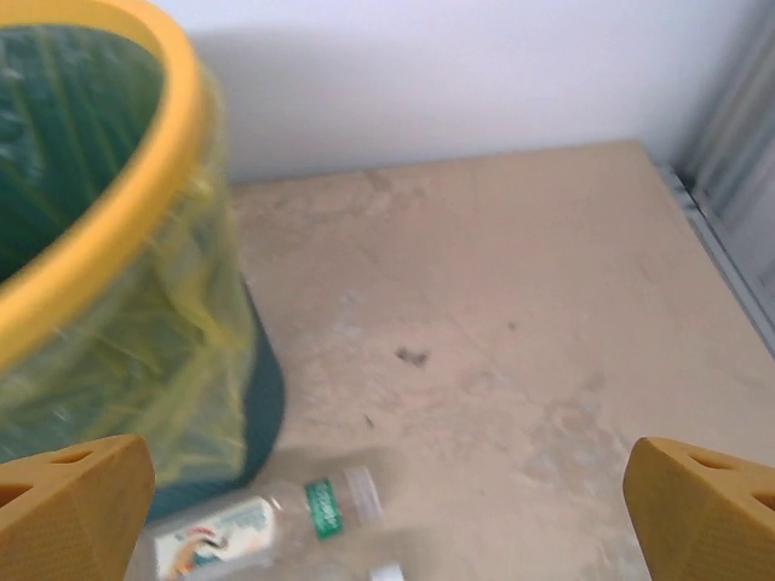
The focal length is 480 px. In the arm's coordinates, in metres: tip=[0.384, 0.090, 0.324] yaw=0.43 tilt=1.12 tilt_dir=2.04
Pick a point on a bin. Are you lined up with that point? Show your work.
Bin: at (132, 230)
Where the gripper would land if lowered vertically: below the image
Error right in the image ≈ -0.088 m
Error up in the image ≈ 0.081 m
Image right, in the arm's axes = (cos(yaw), sin(yaw)) = (cos(0.43), sin(0.43)) = (0.909, 0.417)
Image up, in the arm's axes = (-sin(yaw), cos(yaw)) = (-0.417, 0.909)
Move = error right * image right + error up * image up = -0.088 * (0.909, 0.417) + 0.081 * (-0.417, 0.909) = (-0.114, 0.037) m
New position = tip + move = (0.384, 0.090) + (-0.114, 0.037) = (0.270, 0.127) m
Distance to move = sqrt((-0.114)^2 + 0.037^2) = 0.120 m
Lined up (within 0.02 m)? 0.120 >= 0.02, so no
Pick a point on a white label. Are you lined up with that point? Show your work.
White label: at (244, 527)
Where the gripper would land if lowered vertically: below the image
Error right in the image ≈ -0.120 m
Error up in the image ≈ 0.034 m
Image right, in the arm's axes = (cos(yaw), sin(yaw)) = (cos(0.43), sin(0.43)) = (0.909, 0.417)
Image up, in the arm's axes = (-sin(yaw), cos(yaw)) = (-0.417, 0.909)
Move = error right * image right + error up * image up = -0.120 * (0.909, 0.417) + 0.034 * (-0.417, 0.909) = (-0.123, -0.019) m
New position = tip + move = (0.384, 0.090) + (-0.123, -0.019) = (0.261, 0.071) m
Distance to move = sqrt((-0.123)^2 + (-0.019)^2) = 0.124 m
Lined up (within 0.02 m)? 0.124 >= 0.02, so no
